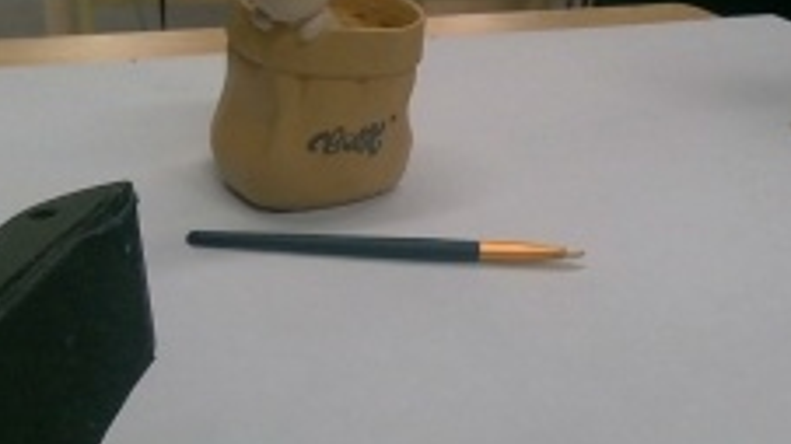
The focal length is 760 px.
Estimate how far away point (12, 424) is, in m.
0.07
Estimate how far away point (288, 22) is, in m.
0.27
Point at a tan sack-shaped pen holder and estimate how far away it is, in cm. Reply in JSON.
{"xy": [313, 134], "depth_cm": 29.0}
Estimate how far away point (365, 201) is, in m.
0.33
